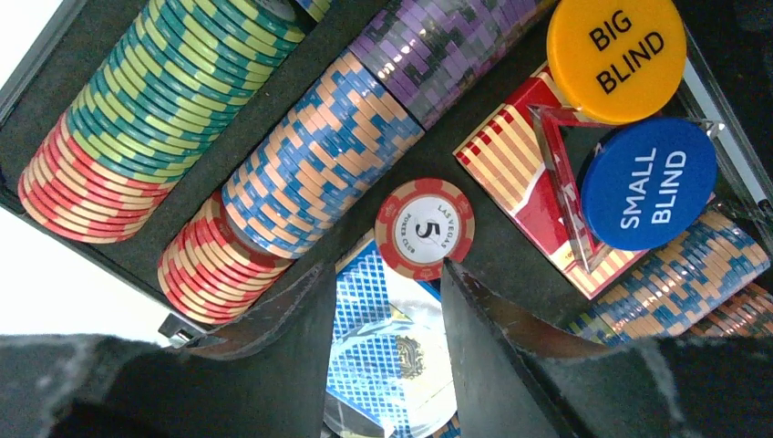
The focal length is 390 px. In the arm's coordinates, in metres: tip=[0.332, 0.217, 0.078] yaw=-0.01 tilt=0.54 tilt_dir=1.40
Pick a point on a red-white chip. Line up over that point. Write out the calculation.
Red-white chip: at (425, 223)
Where the gripper would land: (388, 265)
Error right in the image ≈ 0.015 m
Error up in the image ≈ 0.015 m
Image right, in the arm's axes = (cos(yaw), sin(yaw)) = (cos(-0.01), sin(-0.01)) = (1.000, -0.010)
Image up, in the arm's axes = (-sin(yaw), cos(yaw)) = (0.010, 1.000)
Move = error right × image right + error up × image up = 0.015 × (1.000, -0.010) + 0.015 × (0.010, 1.000) = (0.015, 0.015) m
Goal = tip + move = (0.332, 0.217) + (0.015, 0.015) = (0.347, 0.232) m
Length of the move = √(0.015² + 0.015²) = 0.021 m
Lined up before the move (within 0.02 m)? 0.021 ≥ 0.02, so no
